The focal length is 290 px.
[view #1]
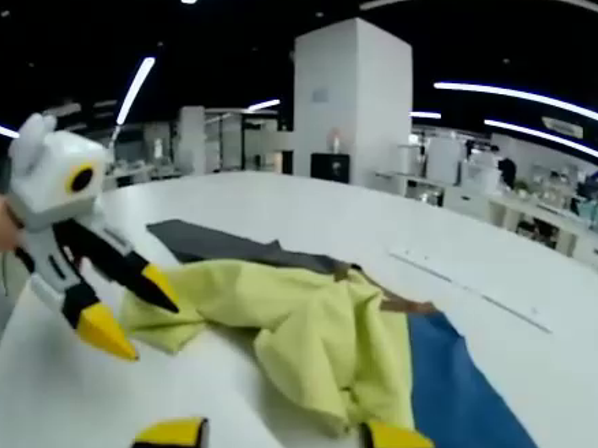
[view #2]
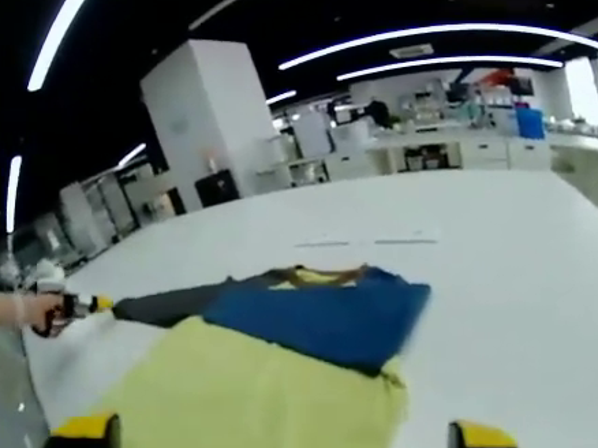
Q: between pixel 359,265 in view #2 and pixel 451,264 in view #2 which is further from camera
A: pixel 359,265 in view #2
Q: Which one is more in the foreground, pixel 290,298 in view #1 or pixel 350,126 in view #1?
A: pixel 290,298 in view #1
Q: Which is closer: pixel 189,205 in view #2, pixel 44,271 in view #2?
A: pixel 44,271 in view #2
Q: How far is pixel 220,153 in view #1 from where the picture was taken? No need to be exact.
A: roughly 20 ft
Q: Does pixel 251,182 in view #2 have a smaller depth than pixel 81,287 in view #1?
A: no
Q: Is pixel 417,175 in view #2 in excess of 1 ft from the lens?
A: yes
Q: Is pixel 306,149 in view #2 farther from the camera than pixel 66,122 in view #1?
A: no
